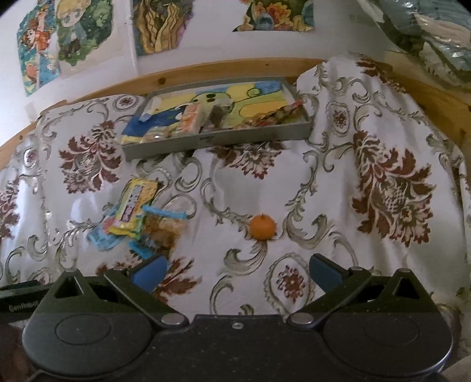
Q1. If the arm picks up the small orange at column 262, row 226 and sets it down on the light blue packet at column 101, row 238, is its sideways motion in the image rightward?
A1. no

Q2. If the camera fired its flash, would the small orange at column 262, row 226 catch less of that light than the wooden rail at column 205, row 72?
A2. no

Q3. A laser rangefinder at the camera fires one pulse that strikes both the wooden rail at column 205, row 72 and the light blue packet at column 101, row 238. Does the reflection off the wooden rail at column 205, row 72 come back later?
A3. yes

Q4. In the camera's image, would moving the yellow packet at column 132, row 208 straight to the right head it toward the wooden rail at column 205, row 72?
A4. yes

